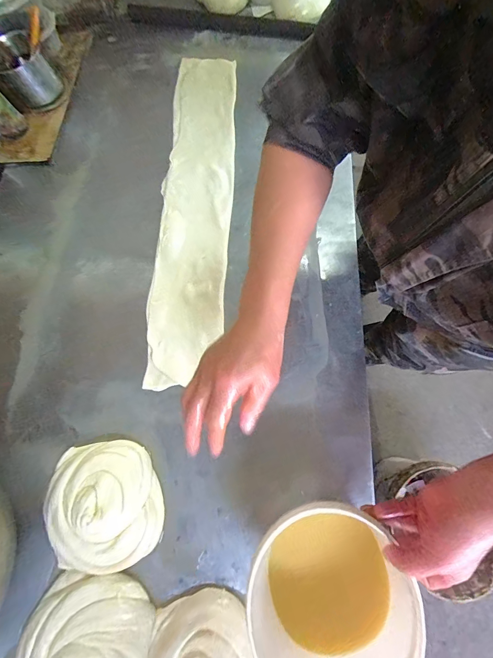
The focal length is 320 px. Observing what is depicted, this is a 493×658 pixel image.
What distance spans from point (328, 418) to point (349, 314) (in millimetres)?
192

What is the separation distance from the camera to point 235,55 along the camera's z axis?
2.634 ft

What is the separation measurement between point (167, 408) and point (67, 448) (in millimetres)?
185

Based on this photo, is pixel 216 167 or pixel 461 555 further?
pixel 216 167

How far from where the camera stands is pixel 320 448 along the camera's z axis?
0.557 meters

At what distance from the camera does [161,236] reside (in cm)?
67.3

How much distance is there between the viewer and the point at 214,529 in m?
0.551

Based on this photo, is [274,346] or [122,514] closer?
[274,346]

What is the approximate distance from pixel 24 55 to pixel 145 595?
43.69 inches

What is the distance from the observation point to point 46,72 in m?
0.716

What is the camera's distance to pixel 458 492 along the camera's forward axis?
1.144 feet

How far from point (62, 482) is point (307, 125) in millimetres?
615

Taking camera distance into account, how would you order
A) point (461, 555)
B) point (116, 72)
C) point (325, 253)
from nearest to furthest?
point (461, 555)
point (325, 253)
point (116, 72)

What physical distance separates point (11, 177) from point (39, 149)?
3.97 inches

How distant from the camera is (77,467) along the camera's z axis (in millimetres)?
558

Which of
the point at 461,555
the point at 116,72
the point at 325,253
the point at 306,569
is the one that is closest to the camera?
the point at 461,555

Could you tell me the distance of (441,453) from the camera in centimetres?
137.5

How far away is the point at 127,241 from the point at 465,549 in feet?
2.369

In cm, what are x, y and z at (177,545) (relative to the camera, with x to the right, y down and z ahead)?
(-10.4, 33.3, 55.3)

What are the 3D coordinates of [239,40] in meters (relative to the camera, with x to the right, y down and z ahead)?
(-0.016, -0.798, 0.817)

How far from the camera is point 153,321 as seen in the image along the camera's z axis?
0.620m

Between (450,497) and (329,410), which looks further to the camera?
(329,410)

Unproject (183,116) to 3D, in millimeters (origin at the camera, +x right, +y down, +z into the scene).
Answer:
(-144, -498, 717)
